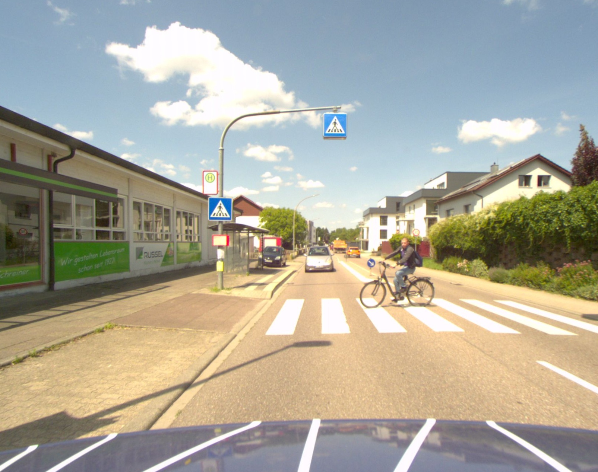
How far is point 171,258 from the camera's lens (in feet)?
61.8

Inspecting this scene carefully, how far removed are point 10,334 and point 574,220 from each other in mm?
15089

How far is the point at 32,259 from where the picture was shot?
1024 centimetres

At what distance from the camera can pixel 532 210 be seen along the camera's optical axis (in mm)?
12944

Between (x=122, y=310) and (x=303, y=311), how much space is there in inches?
168

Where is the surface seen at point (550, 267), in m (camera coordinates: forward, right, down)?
(12.73, 9.90, 1.27)

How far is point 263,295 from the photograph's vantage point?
35.6ft

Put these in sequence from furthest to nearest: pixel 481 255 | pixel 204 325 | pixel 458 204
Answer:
pixel 458 204 → pixel 481 255 → pixel 204 325

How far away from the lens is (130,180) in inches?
585

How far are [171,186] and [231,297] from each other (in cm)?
880

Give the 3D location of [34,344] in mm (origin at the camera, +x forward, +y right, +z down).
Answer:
(5316, -3992, 1659)

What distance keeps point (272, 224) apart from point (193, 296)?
138 ft

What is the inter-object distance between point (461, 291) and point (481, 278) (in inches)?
188

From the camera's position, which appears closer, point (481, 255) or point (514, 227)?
point (514, 227)

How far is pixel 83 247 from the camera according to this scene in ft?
39.4

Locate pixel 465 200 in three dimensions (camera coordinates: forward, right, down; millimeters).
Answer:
(35899, 18140, -3737)

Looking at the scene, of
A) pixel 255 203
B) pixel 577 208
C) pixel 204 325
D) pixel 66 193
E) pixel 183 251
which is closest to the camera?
pixel 204 325

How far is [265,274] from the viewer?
59.2ft

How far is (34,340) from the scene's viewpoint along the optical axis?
18.4 feet

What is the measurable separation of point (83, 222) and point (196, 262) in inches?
400

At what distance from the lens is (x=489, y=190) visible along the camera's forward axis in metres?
32.7

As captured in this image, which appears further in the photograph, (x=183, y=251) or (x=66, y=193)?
(x=183, y=251)

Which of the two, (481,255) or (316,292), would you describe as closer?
(316,292)
